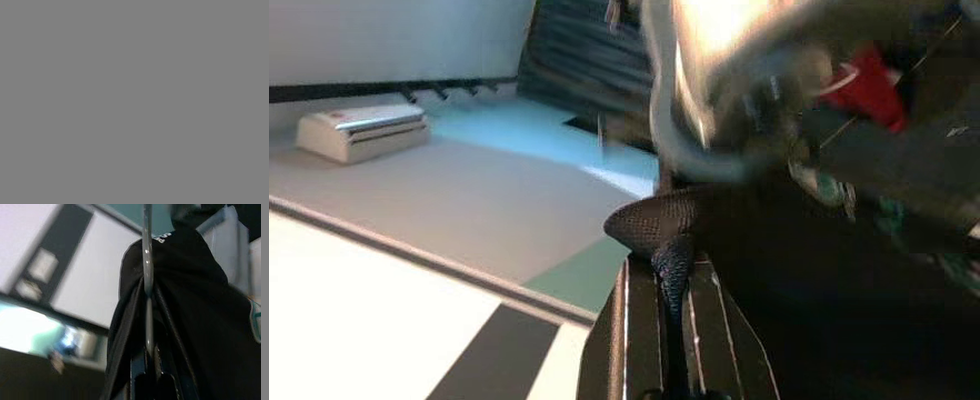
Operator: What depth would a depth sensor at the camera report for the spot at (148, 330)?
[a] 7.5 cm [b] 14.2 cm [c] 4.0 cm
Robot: a
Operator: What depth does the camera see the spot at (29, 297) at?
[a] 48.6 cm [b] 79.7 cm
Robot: b
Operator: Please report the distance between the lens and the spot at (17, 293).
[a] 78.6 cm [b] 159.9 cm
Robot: a
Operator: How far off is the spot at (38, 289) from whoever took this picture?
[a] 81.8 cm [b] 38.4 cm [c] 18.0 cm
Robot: a
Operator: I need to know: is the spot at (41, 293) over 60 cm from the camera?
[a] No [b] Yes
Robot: b
